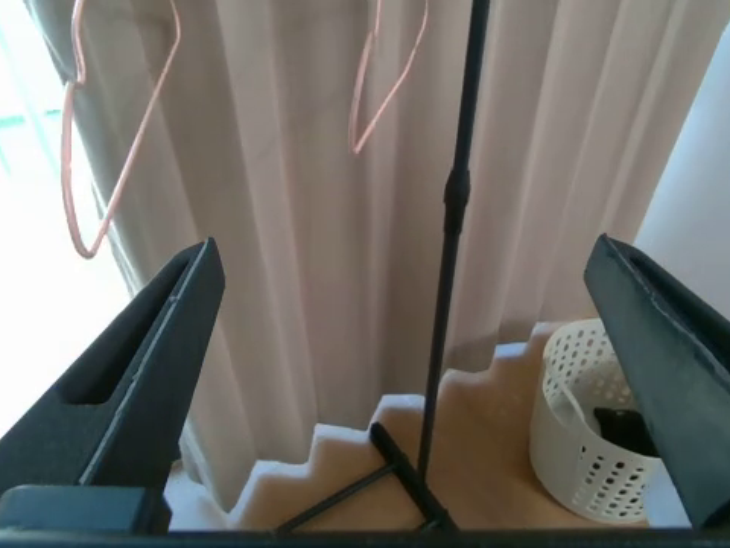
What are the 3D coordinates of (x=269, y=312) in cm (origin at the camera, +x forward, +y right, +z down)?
(86.7, -16.4, 6.7)

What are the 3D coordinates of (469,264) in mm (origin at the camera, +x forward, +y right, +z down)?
(1174, 248, -24)

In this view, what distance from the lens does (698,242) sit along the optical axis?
4.452 ft

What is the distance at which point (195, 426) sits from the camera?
2.923 feet

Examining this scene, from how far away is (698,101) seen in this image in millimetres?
1240

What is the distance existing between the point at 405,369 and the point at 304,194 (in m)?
0.62

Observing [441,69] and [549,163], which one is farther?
[549,163]

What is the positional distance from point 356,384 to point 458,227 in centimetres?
58.6

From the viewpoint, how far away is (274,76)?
68.9cm

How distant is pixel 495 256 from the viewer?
3.777 feet

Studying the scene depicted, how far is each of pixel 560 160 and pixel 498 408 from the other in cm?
67.3

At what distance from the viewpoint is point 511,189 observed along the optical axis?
1.04 meters

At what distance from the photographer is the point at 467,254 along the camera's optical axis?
1.16 meters

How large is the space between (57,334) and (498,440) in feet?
3.41

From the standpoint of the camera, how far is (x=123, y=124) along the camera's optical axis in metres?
0.62

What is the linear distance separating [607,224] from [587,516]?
773 millimetres

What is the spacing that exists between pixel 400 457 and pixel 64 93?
1.00 metres

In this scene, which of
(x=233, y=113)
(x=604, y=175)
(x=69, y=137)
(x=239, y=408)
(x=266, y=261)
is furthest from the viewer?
(x=604, y=175)

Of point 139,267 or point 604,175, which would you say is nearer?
point 139,267

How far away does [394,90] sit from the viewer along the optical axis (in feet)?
2.60

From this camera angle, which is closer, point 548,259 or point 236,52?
point 236,52

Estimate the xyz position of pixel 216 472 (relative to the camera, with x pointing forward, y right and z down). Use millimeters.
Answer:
(994, -296, 398)

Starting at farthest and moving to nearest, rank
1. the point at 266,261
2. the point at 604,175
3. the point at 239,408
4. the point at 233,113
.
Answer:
the point at 604,175 → the point at 239,408 → the point at 266,261 → the point at 233,113
